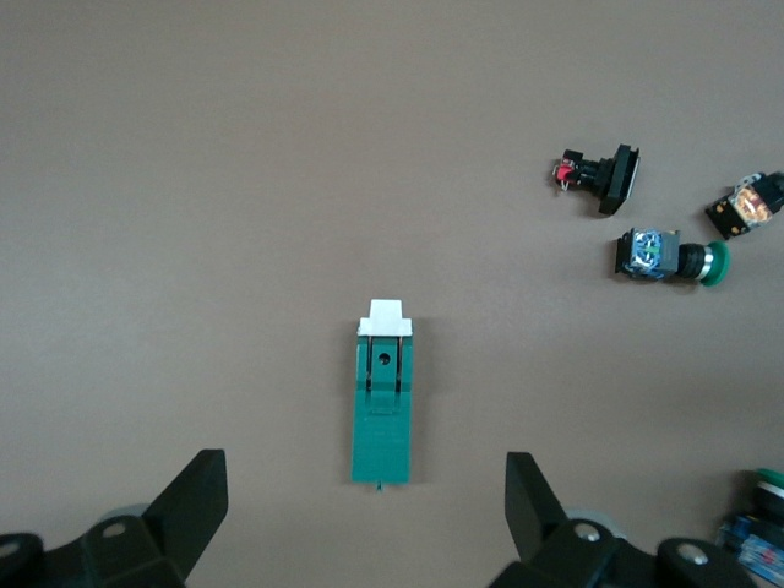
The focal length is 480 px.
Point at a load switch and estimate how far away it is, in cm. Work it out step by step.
Pixel: (384, 404)
Endpoints: (380, 488), (384, 300)
Size in the image = √((384 − 380)² + (488 − 300)²) = 188 px
True size ≈ 13.7 cm
Depth = focal length × true size ÷ size in the image = 480 × 13.7 ÷ 188 = 35.0 cm
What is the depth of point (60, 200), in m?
0.408
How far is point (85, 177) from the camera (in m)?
0.412
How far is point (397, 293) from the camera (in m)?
0.401
